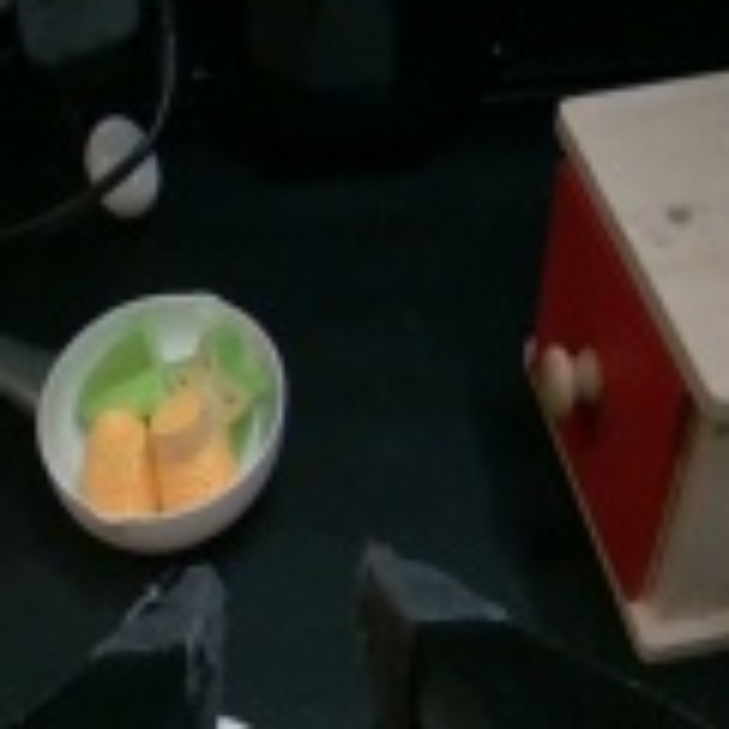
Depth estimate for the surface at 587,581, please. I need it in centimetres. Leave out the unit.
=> 40.9
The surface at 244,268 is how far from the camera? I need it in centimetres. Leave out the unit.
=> 53.6
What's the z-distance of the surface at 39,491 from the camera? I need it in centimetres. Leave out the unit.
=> 43.0
